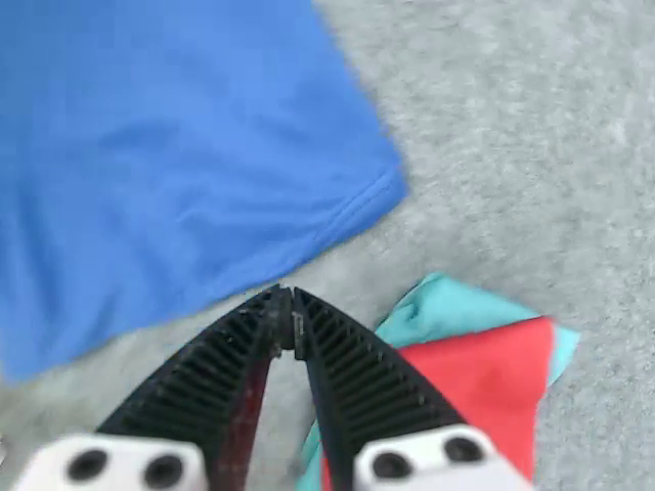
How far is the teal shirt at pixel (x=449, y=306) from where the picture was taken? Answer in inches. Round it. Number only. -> 10
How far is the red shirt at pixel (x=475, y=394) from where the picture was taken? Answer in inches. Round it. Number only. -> 10
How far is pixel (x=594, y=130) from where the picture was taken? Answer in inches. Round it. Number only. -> 11
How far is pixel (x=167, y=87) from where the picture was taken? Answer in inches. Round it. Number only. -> 9
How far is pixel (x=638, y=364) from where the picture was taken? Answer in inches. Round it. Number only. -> 13
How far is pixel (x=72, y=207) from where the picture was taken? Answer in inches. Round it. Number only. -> 9
